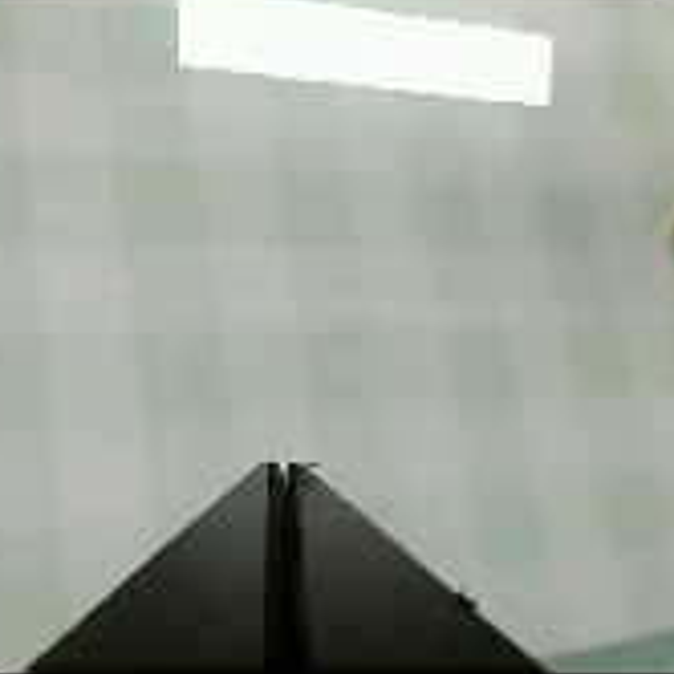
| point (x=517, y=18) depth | 55.5 centimeters. |
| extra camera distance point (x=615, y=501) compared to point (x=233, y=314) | 6.4 centimeters. |
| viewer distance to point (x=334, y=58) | 49.1 centimeters. |
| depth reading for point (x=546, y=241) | 51.9 centimeters. |
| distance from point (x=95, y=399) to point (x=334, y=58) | 21.6 centimeters. |
